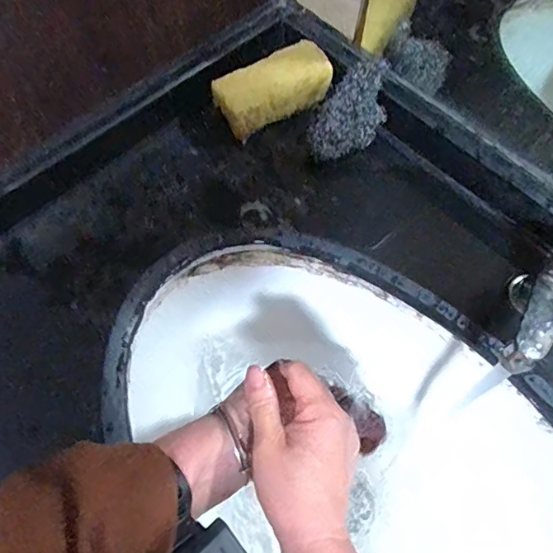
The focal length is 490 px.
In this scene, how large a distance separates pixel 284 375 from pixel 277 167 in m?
0.24

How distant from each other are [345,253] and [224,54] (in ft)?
0.80

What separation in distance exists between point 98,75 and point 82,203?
11.9 cm

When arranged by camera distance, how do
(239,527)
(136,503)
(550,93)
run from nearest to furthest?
(136,503) < (239,527) < (550,93)

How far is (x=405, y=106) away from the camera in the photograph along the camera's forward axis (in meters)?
0.47

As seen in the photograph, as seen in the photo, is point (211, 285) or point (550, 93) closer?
point (211, 285)

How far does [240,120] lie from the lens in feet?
1.58

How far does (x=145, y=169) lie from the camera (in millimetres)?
493

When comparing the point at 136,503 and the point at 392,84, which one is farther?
the point at 392,84

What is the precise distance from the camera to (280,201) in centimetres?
48.4

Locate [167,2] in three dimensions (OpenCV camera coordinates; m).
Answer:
(-0.097, -0.245, 0.438)

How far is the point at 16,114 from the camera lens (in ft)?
1.32

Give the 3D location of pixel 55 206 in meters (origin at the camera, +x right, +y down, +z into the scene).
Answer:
(-0.213, -0.067, 0.471)

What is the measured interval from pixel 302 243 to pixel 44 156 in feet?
0.82

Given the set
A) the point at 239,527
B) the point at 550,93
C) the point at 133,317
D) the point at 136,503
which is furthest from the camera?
the point at 550,93

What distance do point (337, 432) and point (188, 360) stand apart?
27.5 centimetres

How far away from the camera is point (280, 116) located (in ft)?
1.67

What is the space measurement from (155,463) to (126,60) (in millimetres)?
352

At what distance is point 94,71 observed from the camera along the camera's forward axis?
17.02 inches

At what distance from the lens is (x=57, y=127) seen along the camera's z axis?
43.8 centimetres

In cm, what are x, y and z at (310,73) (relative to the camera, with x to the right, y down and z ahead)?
(3.5, -20.6, 49.7)

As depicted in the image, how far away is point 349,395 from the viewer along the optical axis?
0.43 meters
